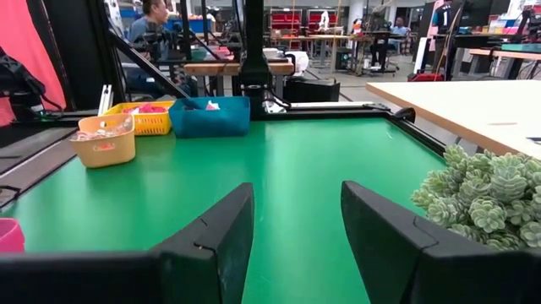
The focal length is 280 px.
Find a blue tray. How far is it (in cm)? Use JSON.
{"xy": [207, 120], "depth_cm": 65.2}
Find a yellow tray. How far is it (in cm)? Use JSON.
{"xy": [149, 127], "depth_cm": 66.7}
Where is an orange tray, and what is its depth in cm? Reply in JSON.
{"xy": [104, 152], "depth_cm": 50.9}
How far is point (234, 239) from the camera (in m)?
0.07
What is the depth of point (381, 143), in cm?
63.0
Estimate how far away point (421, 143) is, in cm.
63.0
